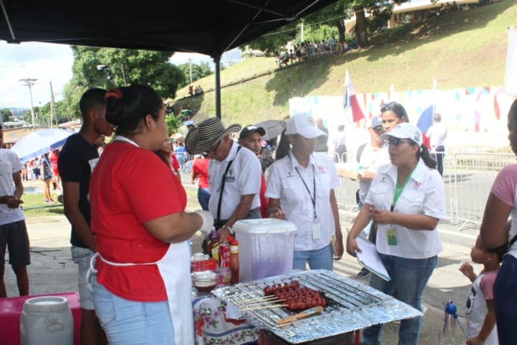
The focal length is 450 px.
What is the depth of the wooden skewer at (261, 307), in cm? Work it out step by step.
Opposite edges: (241, 309), (286, 305)
True size ≈ 22.7 cm
Apparent size = √((286 - 241)² + (309 - 305)²) = 45 px
Depth = focal length · true size / apparent size = 450 · 22.7 / 45 = 227.0 cm
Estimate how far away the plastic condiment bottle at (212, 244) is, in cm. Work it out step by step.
Opposite edges: (215, 229), (214, 259)
True size ≈ 22.7 cm
Apparent size = √((215 - 214)² + (259 - 229)²) = 30 px
Depth = focal length · true size / apparent size = 450 · 22.7 / 30 = 340.5 cm
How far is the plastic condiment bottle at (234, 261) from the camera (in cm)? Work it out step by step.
Opposite edges: (233, 239), (235, 283)
True size ≈ 28.9 cm
Apparent size = √((235 - 233)² + (283 - 239)²) = 44 px
Depth = focal length · true size / apparent size = 450 · 28.9 / 44 = 295.6 cm
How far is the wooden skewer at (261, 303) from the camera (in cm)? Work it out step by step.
Opposite edges: (239, 306), (283, 303)
True size ≈ 22.8 cm
Apparent size = √((283 - 239)² + (306 - 303)²) = 44 px
Depth = focal length · true size / apparent size = 450 · 22.8 / 44 = 233.2 cm
